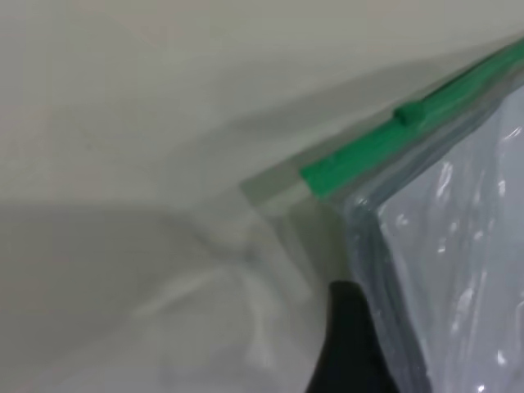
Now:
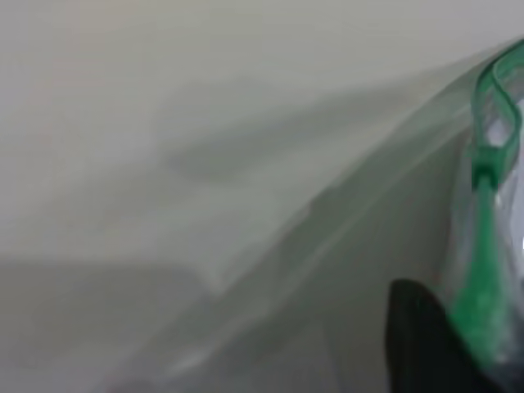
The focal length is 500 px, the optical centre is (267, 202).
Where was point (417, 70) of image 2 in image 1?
[461, 42]
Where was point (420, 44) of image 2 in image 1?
[466, 21]
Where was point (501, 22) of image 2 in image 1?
out of view
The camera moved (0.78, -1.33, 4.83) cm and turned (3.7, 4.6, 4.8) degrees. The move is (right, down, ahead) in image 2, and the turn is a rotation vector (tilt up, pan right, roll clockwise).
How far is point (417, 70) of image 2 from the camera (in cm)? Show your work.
Same point in image 1: (461, 42)
Lens distortion: small
Without the rotation = (461, 42) rotated by (-3.7, -4.6, -4.8) degrees = (401, 67)
Disparity in x = 401 - 417 = -16 px
Pixels from centre = 401 - 267 = 134 px
Depth = (focal length * move right - pixels from centre * move ahead) / disparity = (500 * 0.78 - 134 * 4.83) / (-16) = (390 - 647.22) / (-16) = -257.22 / (-16) = 16.1 cm
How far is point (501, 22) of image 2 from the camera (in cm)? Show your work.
Same point in image 1: out of view, so can't triangulate
Estimated depth ≈ 17.7 cm
